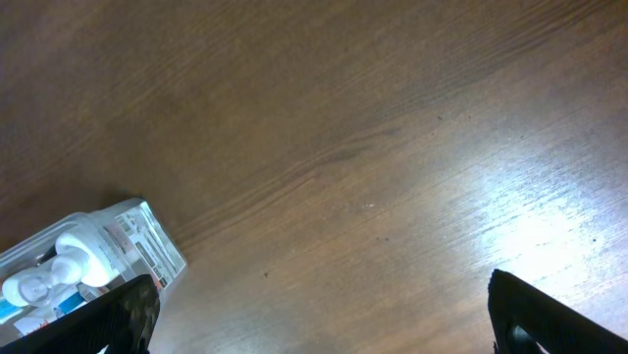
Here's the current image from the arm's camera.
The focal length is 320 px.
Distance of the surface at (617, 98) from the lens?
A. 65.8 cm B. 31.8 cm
B. 31.8 cm
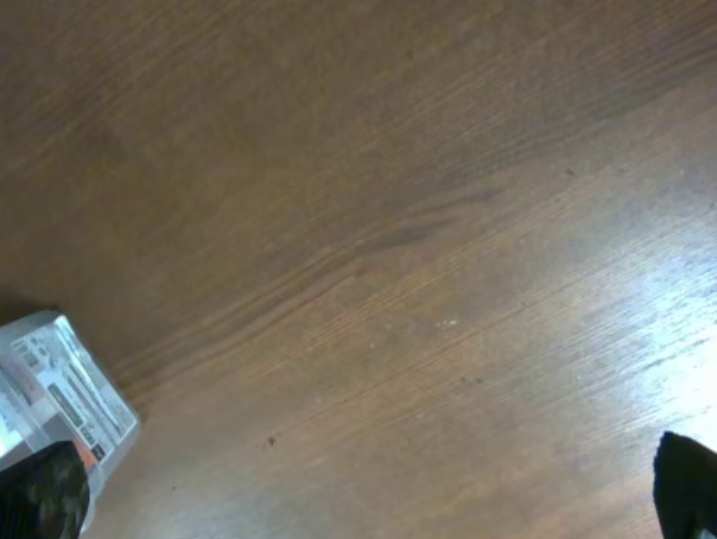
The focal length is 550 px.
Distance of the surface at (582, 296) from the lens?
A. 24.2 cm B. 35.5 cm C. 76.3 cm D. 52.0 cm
B. 35.5 cm
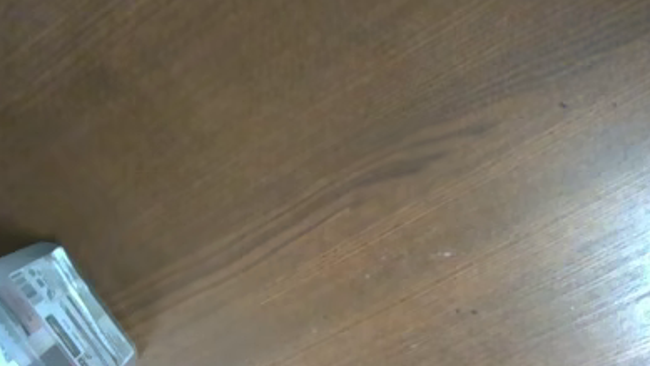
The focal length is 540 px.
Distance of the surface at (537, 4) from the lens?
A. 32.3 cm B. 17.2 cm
A. 32.3 cm
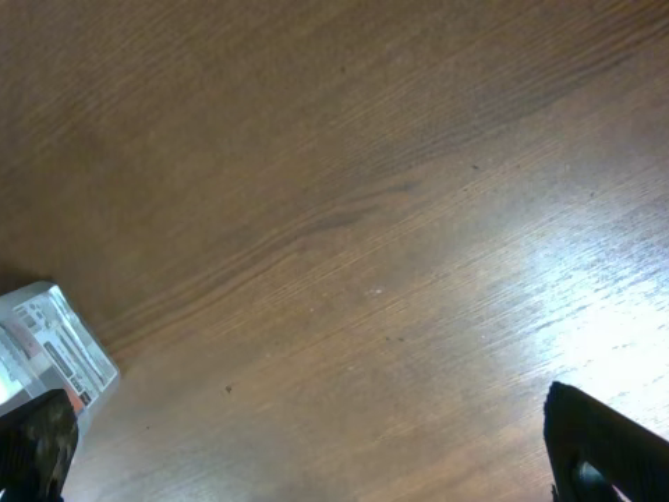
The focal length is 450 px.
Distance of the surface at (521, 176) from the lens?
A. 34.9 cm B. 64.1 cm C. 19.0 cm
A. 34.9 cm
